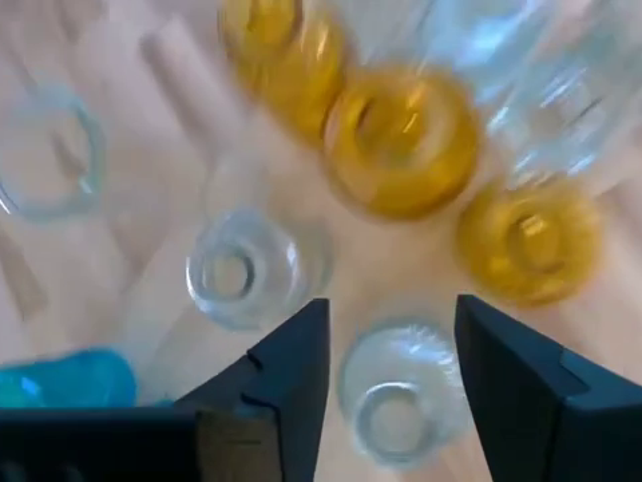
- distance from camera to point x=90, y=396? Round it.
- Point x=90, y=396 sits about 27 cm away.
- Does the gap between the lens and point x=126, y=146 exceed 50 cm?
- No.
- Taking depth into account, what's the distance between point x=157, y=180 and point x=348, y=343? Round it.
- Around 20 cm, point to point.
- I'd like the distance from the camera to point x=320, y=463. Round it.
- The camera is 28 cm from point x=320, y=463.
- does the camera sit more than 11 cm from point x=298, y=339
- No.
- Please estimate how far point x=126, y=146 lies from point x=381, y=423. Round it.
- 29 cm or so.
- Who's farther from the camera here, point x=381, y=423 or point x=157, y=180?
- Point x=157, y=180, it's more distant.
